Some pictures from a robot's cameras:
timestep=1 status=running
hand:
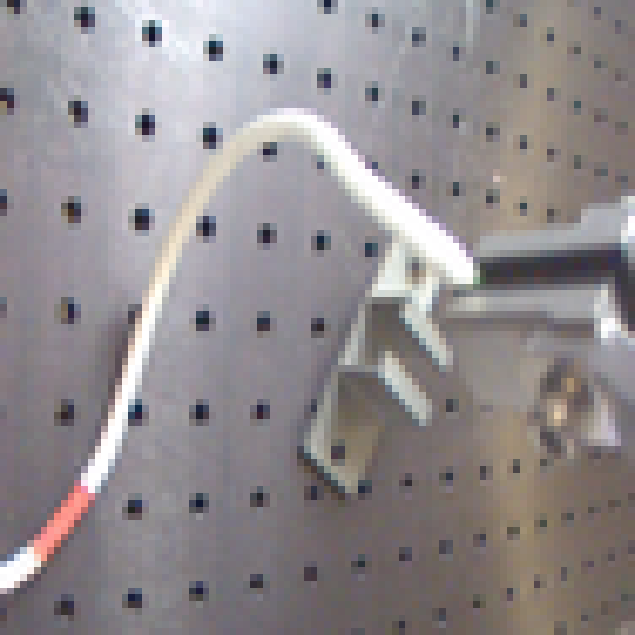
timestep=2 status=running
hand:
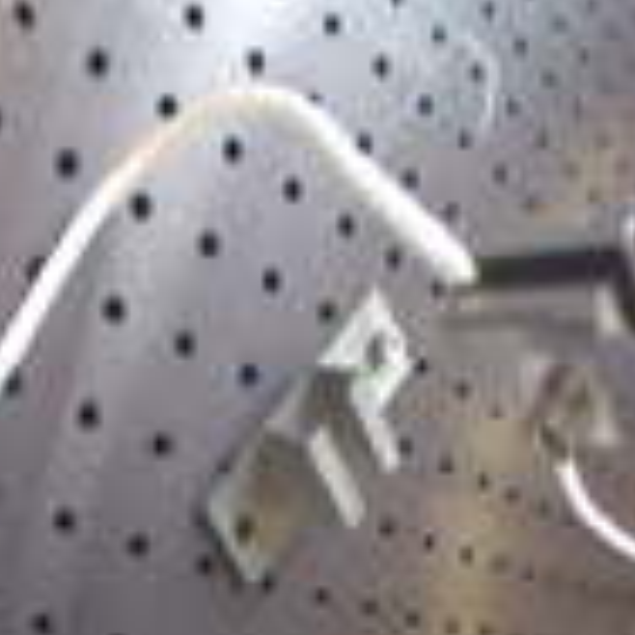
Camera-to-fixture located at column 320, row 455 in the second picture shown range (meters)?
0.213
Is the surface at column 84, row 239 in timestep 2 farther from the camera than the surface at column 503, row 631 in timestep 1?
No
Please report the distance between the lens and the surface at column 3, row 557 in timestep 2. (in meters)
0.184
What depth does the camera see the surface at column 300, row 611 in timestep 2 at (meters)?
0.247
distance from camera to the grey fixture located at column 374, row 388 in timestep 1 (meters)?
0.269
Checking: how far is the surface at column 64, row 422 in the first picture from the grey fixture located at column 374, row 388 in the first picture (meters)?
0.115
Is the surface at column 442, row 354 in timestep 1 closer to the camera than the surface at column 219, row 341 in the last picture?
No
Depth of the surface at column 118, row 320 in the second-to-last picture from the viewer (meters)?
0.230
